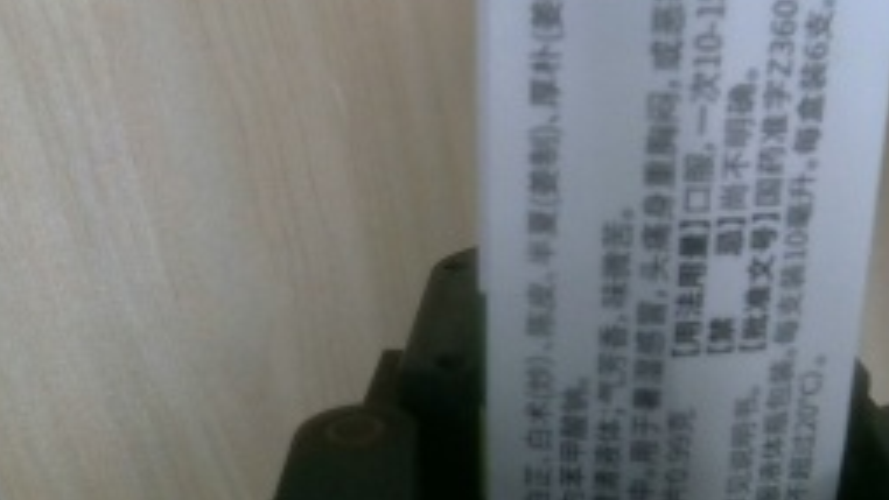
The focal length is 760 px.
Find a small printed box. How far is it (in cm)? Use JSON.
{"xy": [687, 225], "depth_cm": 5.7}
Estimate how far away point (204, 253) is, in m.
0.161
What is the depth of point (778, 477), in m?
0.066
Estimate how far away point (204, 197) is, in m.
0.157
